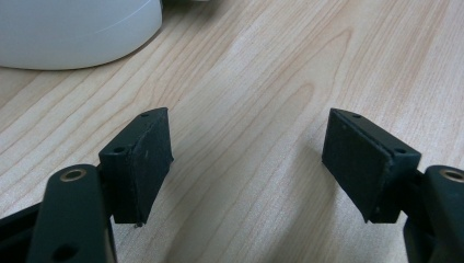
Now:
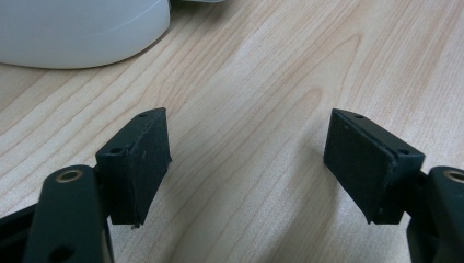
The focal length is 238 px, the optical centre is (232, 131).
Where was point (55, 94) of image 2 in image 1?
[48, 95]
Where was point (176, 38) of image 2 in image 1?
[169, 37]
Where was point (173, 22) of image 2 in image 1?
[165, 21]
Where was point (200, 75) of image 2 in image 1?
[194, 72]
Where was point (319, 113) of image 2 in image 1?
[311, 107]
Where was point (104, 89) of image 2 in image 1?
[98, 89]
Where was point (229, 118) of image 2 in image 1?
[223, 115]
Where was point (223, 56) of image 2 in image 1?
[216, 54]
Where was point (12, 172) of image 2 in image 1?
[7, 174]
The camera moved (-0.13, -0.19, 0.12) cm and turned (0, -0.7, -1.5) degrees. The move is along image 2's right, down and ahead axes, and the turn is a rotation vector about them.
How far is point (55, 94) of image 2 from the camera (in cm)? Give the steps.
Match in image 1: (48, 95)
Lens distortion: small
Without the rotation = (48, 95) rotated by (0, 0.7, 1.5) degrees = (54, 91)
Parallax in y = 91 - 94 = -3 px, too small to triangulate
Estimated depth ≈ 11.8 cm
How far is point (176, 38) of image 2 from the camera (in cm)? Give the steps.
Match in image 1: (169, 37)
Lens distortion: small
Without the rotation = (169, 37) rotated by (0, 0.7, 1.5) degrees = (175, 36)
Parallax in y = 36 - 38 = -2 px, too small to triangulate
Estimated depth ≈ 13.4 cm
